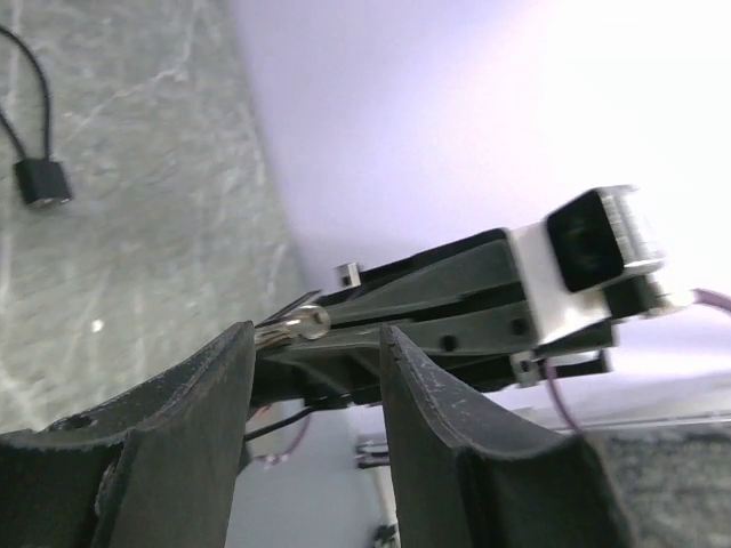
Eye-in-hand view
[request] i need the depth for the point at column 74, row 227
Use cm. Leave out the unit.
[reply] 38.6
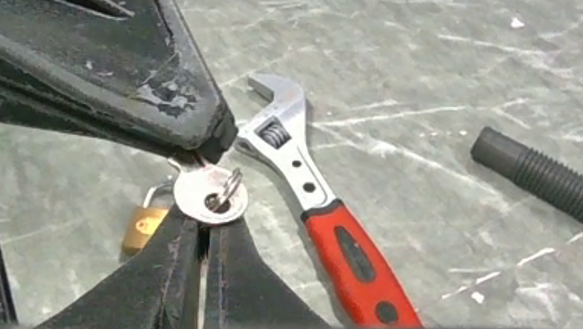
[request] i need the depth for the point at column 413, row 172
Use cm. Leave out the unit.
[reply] 46.1
